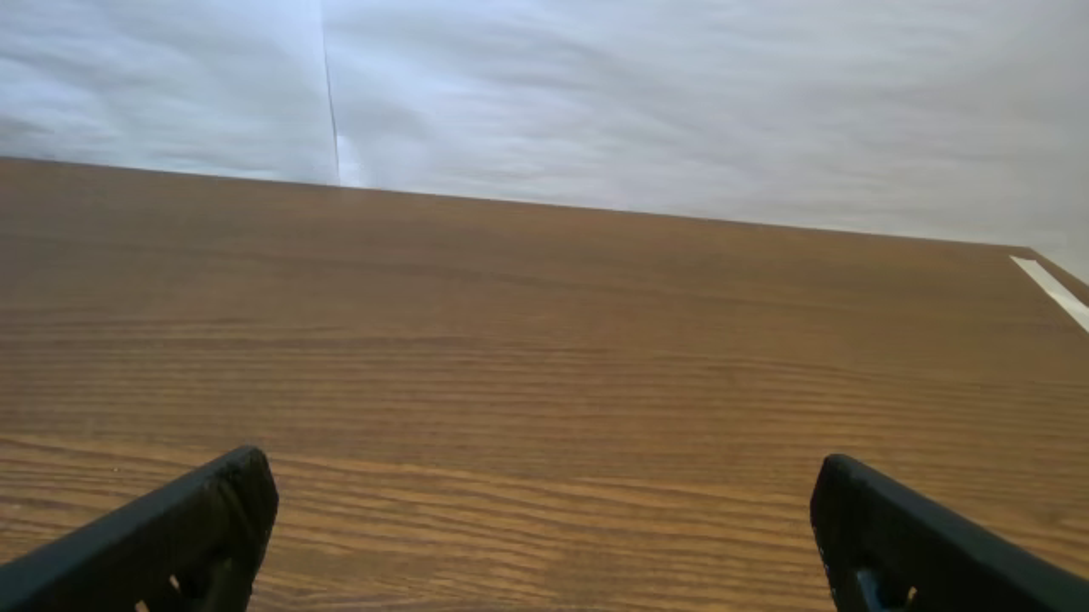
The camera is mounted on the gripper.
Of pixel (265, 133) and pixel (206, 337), pixel (206, 337) is lower.
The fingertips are 168 mm off the tabletop.
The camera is 247 mm above the tabletop.
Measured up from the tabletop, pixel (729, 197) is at 27 mm.
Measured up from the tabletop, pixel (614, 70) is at 145 mm.
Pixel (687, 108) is 116 mm above the tabletop.
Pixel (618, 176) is 39 mm above the tabletop.
